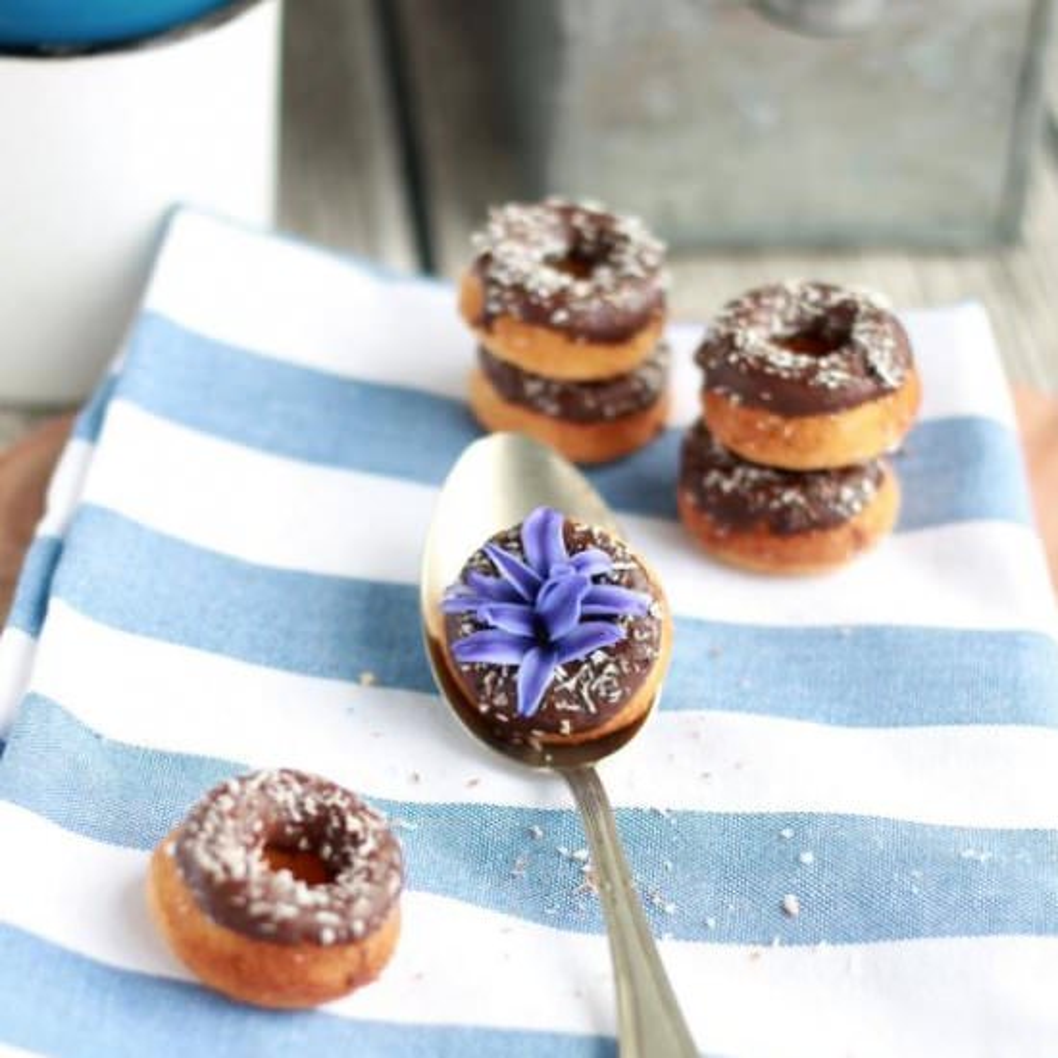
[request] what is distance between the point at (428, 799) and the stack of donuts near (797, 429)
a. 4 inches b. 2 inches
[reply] a. 4 inches
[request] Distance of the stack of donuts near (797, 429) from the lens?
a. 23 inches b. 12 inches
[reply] a. 23 inches
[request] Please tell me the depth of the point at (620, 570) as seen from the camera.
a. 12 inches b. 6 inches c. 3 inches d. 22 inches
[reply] d. 22 inches
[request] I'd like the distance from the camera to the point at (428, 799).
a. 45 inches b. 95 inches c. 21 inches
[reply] c. 21 inches
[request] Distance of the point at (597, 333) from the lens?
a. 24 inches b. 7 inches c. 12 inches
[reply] a. 24 inches
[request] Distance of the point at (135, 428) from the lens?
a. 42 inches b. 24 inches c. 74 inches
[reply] b. 24 inches
